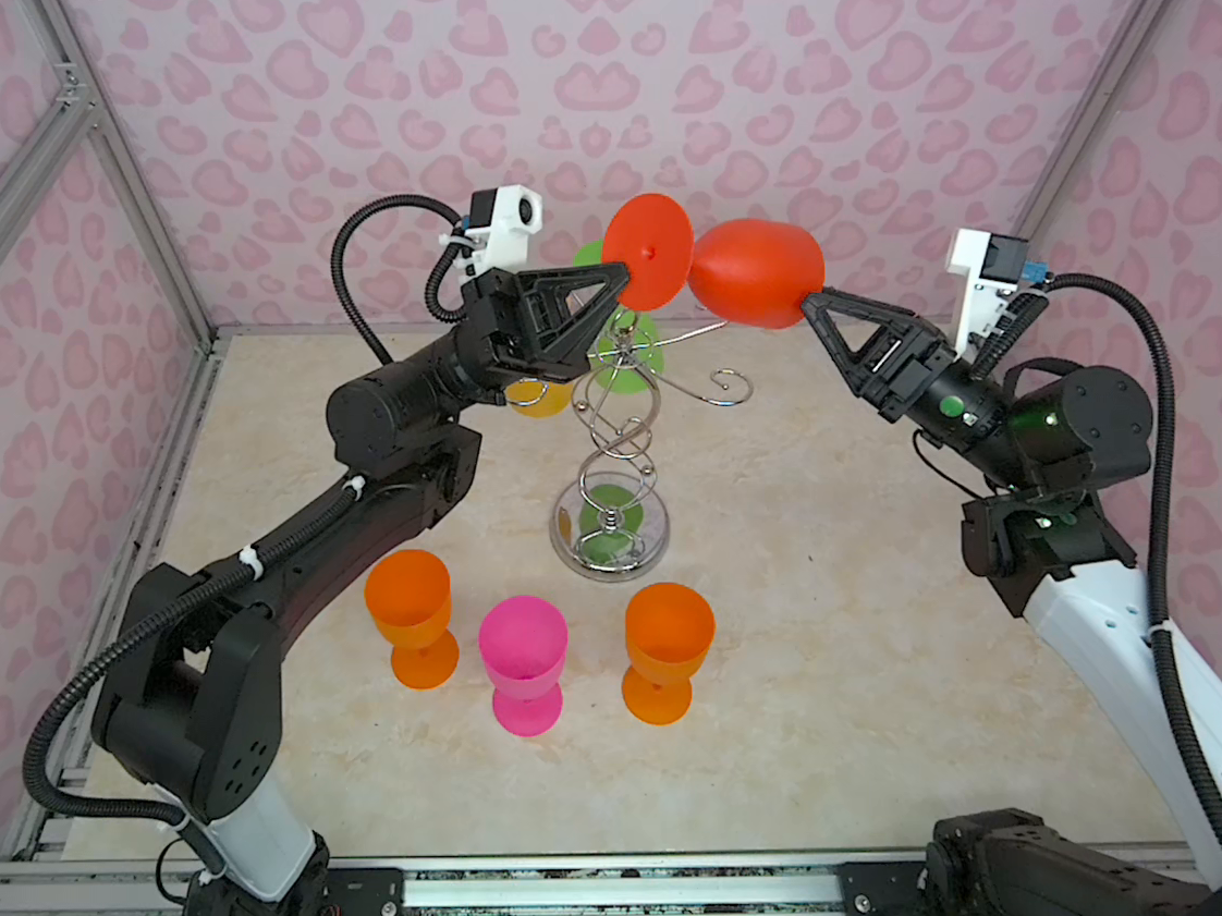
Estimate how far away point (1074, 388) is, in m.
0.501
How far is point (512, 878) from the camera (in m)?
0.778
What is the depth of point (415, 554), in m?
0.796
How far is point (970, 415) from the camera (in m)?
0.571
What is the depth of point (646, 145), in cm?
103.5
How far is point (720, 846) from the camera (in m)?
0.793
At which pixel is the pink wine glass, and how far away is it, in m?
(526, 667), 0.730 m
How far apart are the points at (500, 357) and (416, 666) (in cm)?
49.4
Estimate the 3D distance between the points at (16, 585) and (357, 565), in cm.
53.3
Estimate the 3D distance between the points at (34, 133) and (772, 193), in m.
0.877
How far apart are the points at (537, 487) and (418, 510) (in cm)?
45.4
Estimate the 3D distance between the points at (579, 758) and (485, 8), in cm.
81.8
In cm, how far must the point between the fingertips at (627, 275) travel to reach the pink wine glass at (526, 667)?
38.1
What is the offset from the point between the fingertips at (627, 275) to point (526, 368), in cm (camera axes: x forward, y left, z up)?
3.4, 6.8, -6.1
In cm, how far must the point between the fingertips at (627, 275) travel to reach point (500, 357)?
10.1
